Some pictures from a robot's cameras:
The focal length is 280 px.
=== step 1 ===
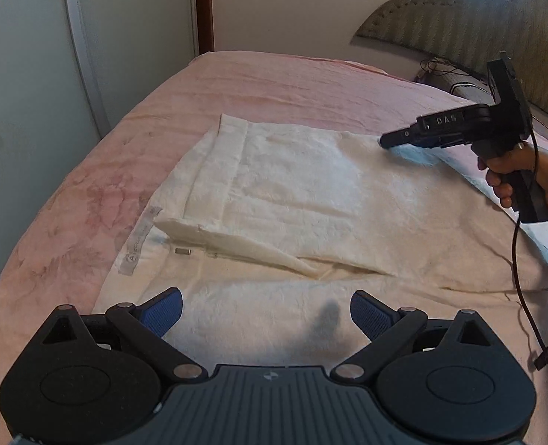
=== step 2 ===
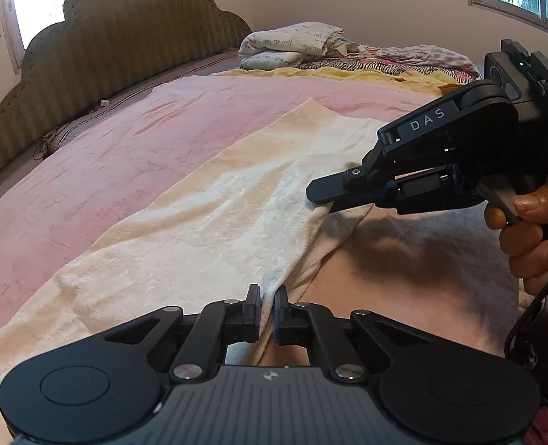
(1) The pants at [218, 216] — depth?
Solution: 24.3 cm
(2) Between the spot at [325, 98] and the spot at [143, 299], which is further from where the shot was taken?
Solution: The spot at [325, 98]
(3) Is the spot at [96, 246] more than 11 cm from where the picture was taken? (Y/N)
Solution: Y
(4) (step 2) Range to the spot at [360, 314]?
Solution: 9.4 cm
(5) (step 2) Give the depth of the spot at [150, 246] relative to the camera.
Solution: 22.7 cm
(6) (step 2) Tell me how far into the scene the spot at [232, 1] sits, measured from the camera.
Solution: 163.6 cm
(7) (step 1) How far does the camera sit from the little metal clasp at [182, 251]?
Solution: 20.8 cm
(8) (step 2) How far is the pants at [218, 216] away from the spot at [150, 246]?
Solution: 6.7 cm
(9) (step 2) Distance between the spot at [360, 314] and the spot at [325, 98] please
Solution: 45.7 cm
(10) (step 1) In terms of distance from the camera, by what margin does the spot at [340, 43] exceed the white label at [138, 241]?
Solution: 93.4 cm
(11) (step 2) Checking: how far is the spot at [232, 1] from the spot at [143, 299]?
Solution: 231.0 cm
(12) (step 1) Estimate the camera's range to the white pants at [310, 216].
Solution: 23.6 cm
